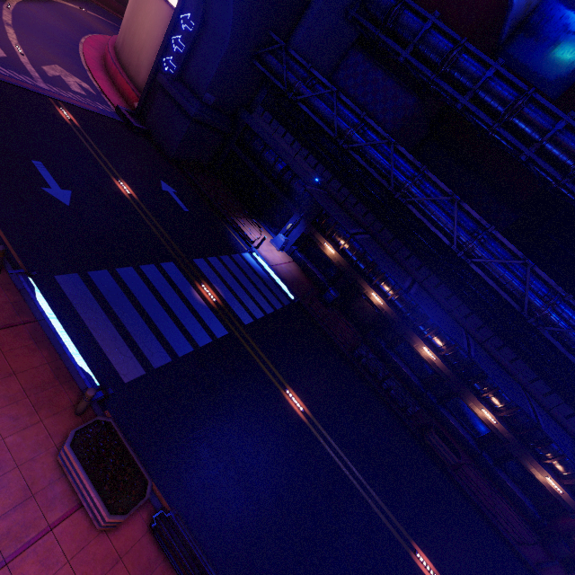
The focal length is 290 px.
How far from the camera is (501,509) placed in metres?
17.4

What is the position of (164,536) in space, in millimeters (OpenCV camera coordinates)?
(-2829, 5752, 6633)

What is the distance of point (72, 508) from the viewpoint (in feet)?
20.6

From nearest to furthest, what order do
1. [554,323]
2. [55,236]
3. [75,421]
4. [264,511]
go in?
[75,421], [264,511], [55,236], [554,323]

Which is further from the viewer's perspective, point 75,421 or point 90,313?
point 90,313

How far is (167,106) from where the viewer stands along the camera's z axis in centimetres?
2097

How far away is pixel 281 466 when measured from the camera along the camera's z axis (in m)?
10.3

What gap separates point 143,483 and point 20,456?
105 inches

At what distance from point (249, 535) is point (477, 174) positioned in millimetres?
30256

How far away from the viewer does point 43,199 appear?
11758 mm

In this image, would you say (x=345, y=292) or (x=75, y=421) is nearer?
(x=75, y=421)

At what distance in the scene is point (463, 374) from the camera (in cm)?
1934

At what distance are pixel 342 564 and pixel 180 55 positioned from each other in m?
29.0

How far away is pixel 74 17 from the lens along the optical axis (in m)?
30.9

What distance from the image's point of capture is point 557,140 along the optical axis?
1644 centimetres

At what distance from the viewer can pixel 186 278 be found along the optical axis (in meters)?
13.9

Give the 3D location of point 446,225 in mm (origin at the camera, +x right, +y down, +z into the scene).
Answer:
(9170, -3559, 16625)

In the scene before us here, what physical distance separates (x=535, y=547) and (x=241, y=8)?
1432 inches

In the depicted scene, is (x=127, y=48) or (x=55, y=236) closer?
(x=55, y=236)

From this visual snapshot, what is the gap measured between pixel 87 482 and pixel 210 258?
1184 centimetres

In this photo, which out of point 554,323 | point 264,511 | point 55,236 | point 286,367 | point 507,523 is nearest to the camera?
point 264,511

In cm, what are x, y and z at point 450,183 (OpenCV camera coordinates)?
(1513, -963, 2667)

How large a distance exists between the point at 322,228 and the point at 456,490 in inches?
724
